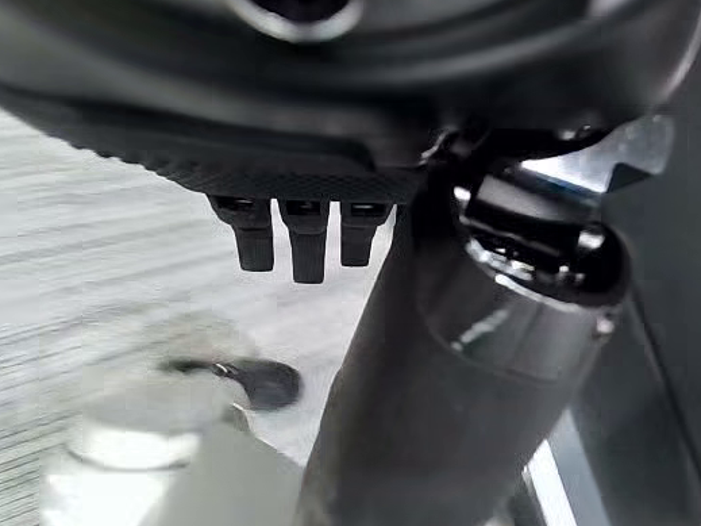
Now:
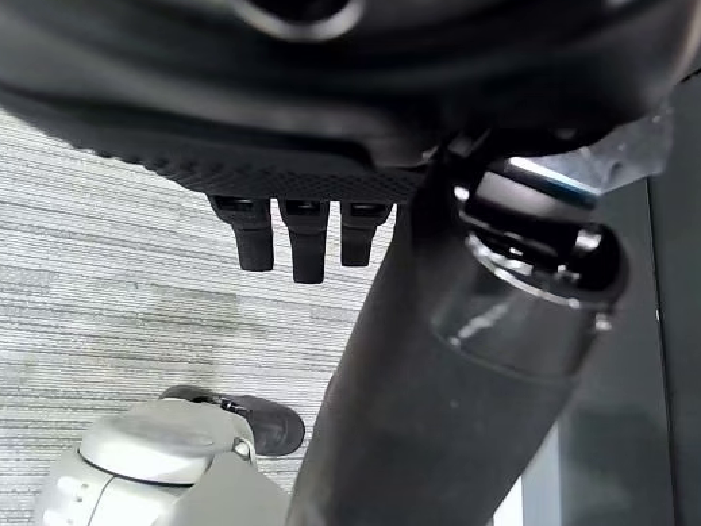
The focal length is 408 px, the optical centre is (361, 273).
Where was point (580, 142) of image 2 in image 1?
on the gripper
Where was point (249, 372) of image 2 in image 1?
[252, 339]
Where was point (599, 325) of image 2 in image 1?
on the gripper
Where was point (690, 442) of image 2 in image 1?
[661, 255]
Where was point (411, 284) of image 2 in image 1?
on the gripper
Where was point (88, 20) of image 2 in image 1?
on the gripper
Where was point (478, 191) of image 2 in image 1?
on the gripper
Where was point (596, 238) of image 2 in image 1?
on the gripper
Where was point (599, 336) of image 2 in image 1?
on the gripper
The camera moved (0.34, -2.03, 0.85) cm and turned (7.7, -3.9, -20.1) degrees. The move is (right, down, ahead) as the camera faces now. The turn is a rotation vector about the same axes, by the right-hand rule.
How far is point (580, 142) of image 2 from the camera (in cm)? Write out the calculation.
Match in image 1: it moves with the camera, so can't triangulate
Estimated depth ≈ 6.5 cm
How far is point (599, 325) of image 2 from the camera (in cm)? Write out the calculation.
Match in image 1: it moves with the camera, so can't triangulate
Estimated depth ≈ 6.3 cm
